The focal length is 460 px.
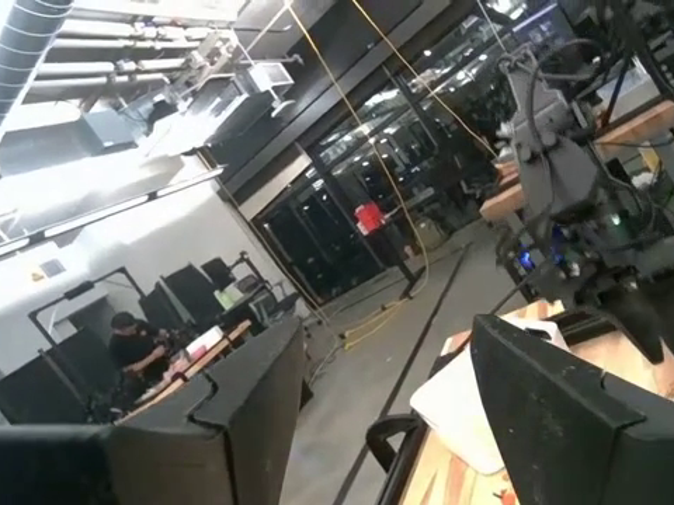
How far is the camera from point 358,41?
447.9cm

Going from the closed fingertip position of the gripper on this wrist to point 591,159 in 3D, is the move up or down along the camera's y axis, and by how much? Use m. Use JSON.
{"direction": "up", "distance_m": 0.100}

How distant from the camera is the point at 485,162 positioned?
4.426 metres

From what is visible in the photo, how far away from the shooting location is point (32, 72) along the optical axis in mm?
2262

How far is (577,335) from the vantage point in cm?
64.2

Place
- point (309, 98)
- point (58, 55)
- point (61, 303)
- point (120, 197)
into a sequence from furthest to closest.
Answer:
1. point (309, 98)
2. point (120, 197)
3. point (61, 303)
4. point (58, 55)

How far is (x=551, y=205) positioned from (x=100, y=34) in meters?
3.401

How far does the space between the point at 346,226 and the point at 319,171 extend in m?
0.654

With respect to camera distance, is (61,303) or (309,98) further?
(309,98)

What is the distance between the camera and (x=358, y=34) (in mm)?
4460

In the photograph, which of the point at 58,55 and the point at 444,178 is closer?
the point at 58,55

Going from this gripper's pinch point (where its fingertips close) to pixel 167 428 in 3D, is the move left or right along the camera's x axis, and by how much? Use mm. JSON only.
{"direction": "left", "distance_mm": 35}

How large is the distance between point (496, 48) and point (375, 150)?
4.813 ft

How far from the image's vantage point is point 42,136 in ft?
10.952

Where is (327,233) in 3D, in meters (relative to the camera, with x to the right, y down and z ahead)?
(-0.097, -0.208, 5.038)

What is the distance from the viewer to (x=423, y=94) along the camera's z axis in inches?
174.60

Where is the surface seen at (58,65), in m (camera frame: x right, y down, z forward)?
(-1.824, -1.228, 3.027)

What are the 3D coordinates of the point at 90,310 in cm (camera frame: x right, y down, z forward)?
(-204.3, 48.5, 382.1)

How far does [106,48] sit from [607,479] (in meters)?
3.750

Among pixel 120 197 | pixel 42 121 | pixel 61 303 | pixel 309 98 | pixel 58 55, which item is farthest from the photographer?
pixel 309 98

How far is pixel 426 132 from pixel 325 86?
1.144 metres

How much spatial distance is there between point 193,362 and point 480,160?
3216 millimetres

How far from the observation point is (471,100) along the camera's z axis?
4.317 metres

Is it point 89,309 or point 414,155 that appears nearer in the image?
point 89,309

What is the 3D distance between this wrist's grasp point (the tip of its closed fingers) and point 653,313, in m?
0.387

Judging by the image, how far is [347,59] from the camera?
455.3 cm

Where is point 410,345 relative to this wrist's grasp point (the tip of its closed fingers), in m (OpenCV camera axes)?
(0.557, 0.701, 3.382)
